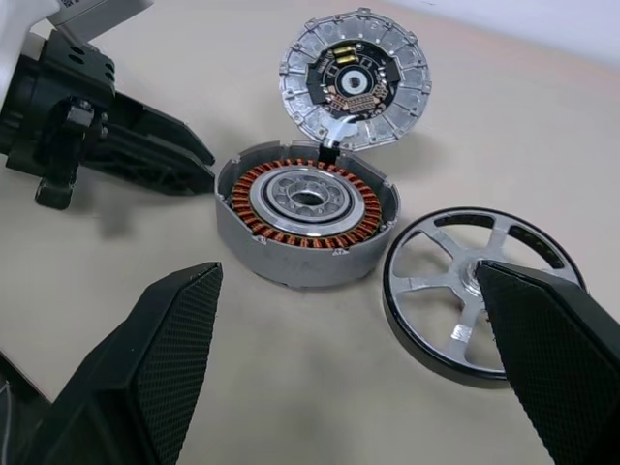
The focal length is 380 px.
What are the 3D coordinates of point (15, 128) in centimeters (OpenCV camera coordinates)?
(-11.9, -4.4, 15.6)

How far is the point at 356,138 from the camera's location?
227 mm

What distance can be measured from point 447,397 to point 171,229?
0.492 ft

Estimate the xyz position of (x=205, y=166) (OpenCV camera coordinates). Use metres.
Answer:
(-0.062, -0.042, 0.238)

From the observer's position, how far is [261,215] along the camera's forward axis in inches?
7.23

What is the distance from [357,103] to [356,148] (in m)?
0.030

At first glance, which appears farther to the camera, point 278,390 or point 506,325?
point 278,390

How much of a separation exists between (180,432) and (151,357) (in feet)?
0.071

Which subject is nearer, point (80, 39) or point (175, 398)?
point (175, 398)

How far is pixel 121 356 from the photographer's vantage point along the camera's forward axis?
0.060 meters

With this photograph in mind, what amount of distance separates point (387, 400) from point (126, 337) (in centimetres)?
11.4

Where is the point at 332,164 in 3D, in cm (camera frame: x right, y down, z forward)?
(1.7, -4.1, 22.9)

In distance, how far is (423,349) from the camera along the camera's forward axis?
0.152m

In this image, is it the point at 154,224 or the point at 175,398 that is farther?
the point at 154,224

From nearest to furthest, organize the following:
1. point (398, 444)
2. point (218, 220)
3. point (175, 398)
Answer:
point (175, 398) < point (398, 444) < point (218, 220)

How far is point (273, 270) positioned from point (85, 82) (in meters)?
0.113

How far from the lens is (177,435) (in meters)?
0.072

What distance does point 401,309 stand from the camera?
0.162 m

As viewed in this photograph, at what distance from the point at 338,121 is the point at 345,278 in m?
0.099

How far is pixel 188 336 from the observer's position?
7.7 cm

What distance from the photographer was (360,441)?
13.6 cm

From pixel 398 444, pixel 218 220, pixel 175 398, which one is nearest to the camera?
pixel 175 398

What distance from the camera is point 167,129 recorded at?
217 millimetres
